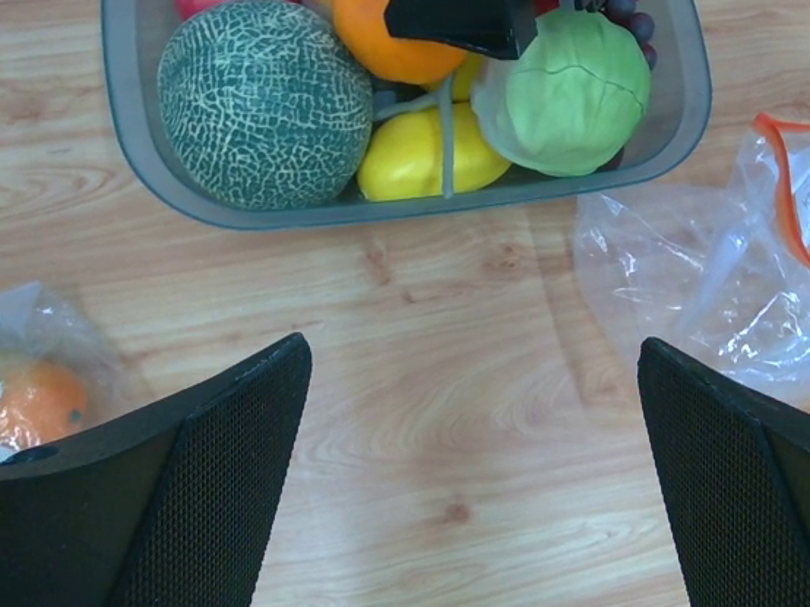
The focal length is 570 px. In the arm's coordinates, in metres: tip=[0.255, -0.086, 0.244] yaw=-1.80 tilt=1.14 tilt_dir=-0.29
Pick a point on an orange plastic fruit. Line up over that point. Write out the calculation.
Orange plastic fruit: pixel (417, 62)
Where the gripper would land: (427, 397)
Error right in the picture ≈ -0.016 m
Error up in the picture ≈ 0.163 m
Picture right, in the arm's axes = (cos(yaw), sin(yaw)) = (cos(-1.80), sin(-1.80)) = (-0.227, -0.974)
Picture up, in the arm's axes = (-sin(yaw), cos(yaw)) = (0.974, -0.227)
Move = error right × picture right + error up × picture up = -0.016 × (-0.227, -0.974) + 0.163 × (0.974, -0.227) = (0.162, -0.021) m
Goal = tip + move = (0.255, -0.086) + (0.162, -0.021) = (0.417, -0.107) m
Length of the move = √(0.162² + (-0.021)²) = 0.163 m
Already lined up (within 0.02 m)? 0.163 ≥ 0.02, so no
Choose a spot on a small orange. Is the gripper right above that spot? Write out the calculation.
Small orange: pixel (44, 398)
Where the gripper would land: (427, 397)
Error right in the picture ≈ -0.203 m
Error up in the picture ≈ -0.007 m
Picture right, in the arm's axes = (cos(yaw), sin(yaw)) = (cos(-1.80), sin(-1.80)) = (-0.227, -0.974)
Picture up, in the arm's axes = (-sin(yaw), cos(yaw)) = (0.974, -0.227)
Move = error right × picture right + error up × picture up = -0.203 × (-0.227, -0.974) + (-0.007) × (0.974, -0.227) = (0.039, 0.199) m
Goal = tip + move = (0.255, -0.086) + (0.039, 0.199) = (0.294, 0.113) m
Length of the move = √(0.039² + 0.199²) = 0.203 m
Lined up (within 0.02 m)? 0.203 ≥ 0.02, so no
